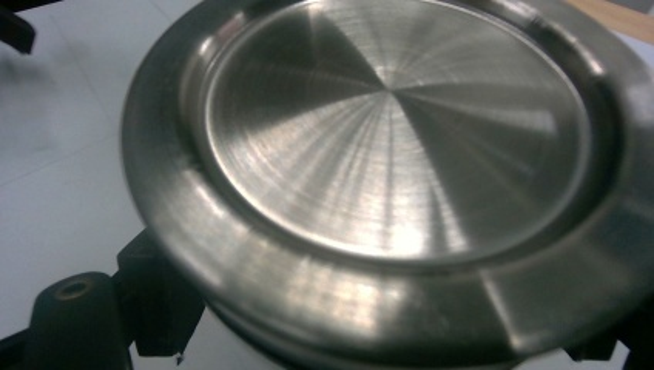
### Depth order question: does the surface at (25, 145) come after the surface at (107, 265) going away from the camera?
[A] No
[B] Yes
[B] Yes

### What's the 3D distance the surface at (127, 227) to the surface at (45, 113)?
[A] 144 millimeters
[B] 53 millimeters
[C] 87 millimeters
[A] 144 millimeters

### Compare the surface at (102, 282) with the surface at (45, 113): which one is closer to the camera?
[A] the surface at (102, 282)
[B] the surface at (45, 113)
[A] the surface at (102, 282)

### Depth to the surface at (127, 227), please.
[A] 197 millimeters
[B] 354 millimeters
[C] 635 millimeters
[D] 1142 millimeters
[A] 197 millimeters

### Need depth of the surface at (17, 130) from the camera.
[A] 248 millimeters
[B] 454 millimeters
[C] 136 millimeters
[A] 248 millimeters

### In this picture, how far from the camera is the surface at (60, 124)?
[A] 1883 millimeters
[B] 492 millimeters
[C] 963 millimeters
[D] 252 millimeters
[D] 252 millimeters

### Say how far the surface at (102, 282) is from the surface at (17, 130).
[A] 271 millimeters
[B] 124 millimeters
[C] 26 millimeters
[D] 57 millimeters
[A] 271 millimeters

